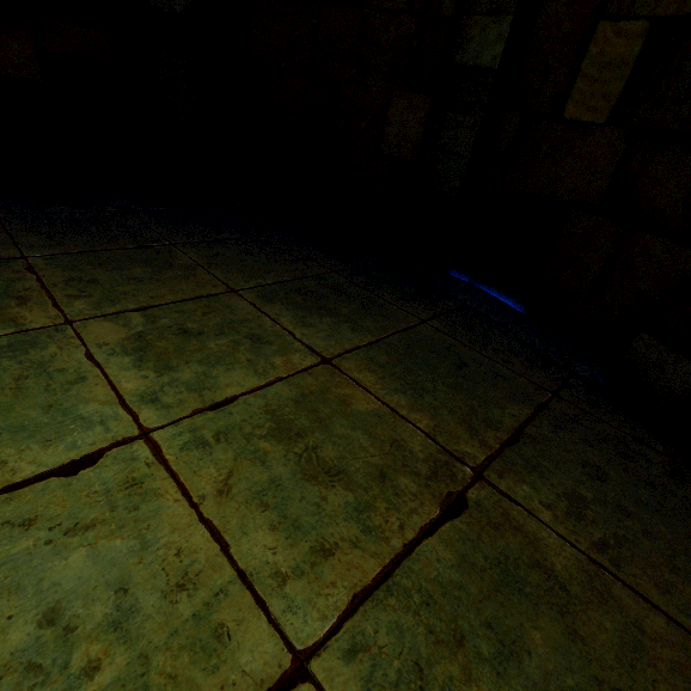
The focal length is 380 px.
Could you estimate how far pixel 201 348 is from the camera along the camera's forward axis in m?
2.36

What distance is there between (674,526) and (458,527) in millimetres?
1123

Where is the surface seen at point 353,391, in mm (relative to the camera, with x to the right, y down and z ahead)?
(48, 272, 2266)

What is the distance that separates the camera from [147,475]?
1575mm

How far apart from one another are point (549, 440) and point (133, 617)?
6.89 ft

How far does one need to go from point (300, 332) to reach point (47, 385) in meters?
1.44

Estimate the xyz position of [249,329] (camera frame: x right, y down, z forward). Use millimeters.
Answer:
(-661, -111, 2646)

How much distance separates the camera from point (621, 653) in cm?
131

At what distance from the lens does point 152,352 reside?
2.25 metres

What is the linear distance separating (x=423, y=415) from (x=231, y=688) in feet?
4.80

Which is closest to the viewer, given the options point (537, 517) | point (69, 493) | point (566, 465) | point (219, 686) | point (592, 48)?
point (219, 686)

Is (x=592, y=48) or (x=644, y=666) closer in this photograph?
(x=644, y=666)

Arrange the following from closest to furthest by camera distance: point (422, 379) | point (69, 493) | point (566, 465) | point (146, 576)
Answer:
point (146, 576), point (69, 493), point (566, 465), point (422, 379)

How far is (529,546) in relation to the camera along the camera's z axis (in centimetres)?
160

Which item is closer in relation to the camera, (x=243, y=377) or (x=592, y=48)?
(x=243, y=377)

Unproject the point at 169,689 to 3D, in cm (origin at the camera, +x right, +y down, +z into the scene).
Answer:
(-47, 92, 105)

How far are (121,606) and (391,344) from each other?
2.08 metres

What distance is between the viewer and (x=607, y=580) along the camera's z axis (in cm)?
153

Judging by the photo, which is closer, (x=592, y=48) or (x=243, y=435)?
(x=243, y=435)

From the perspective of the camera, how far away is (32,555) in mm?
1263

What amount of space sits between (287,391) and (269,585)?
1020 millimetres

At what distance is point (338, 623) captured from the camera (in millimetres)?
1246

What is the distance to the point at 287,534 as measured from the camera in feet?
4.80
